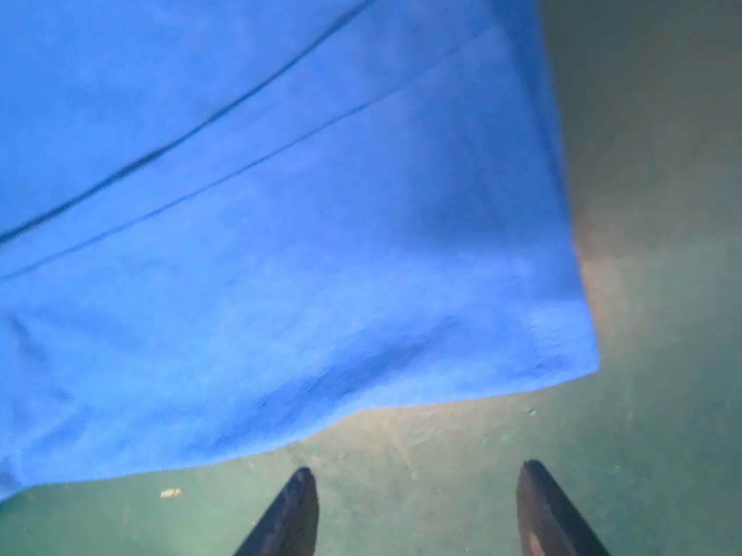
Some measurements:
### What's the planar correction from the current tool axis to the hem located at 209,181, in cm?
5.9 cm left, then 5.7 cm up

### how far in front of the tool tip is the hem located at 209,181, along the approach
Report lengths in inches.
2.3 in

